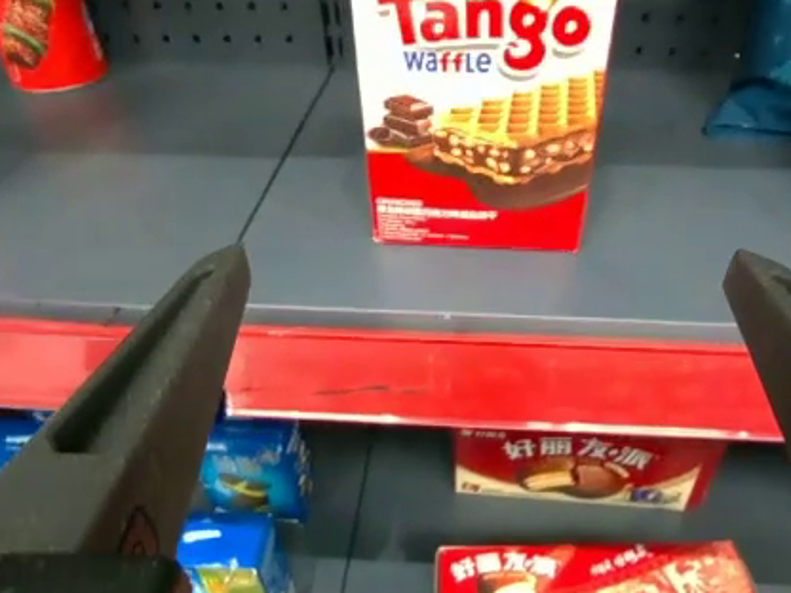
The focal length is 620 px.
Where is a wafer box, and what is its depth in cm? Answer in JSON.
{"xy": [485, 97], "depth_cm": 27.6}
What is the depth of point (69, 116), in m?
0.440
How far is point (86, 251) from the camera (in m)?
0.322
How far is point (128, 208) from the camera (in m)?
0.355
